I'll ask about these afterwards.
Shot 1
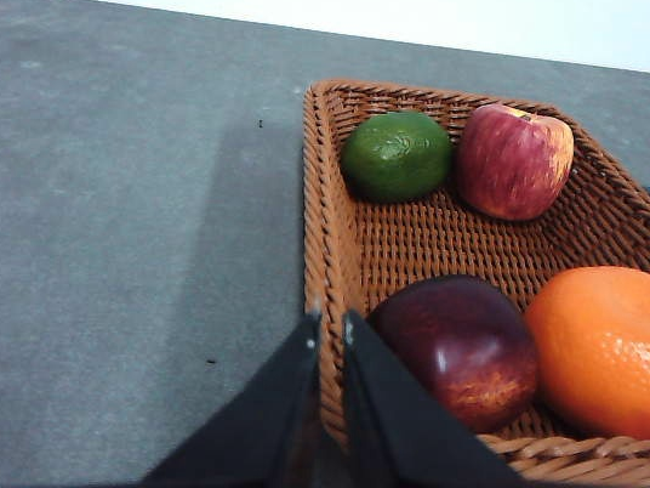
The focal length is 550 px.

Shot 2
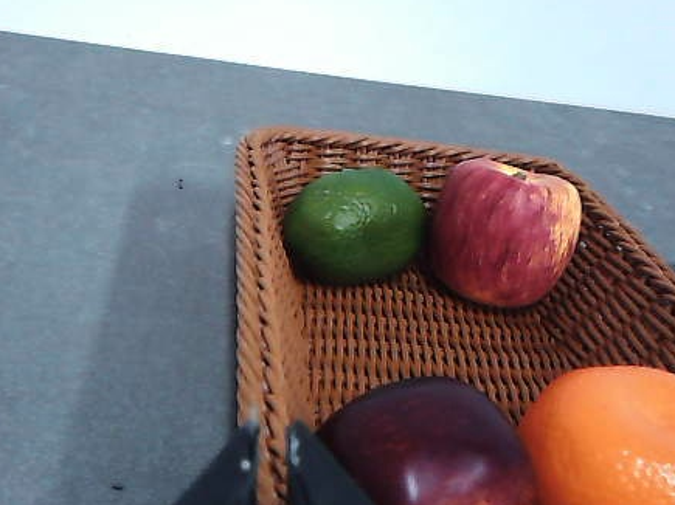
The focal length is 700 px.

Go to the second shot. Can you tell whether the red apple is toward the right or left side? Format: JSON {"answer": "right"}
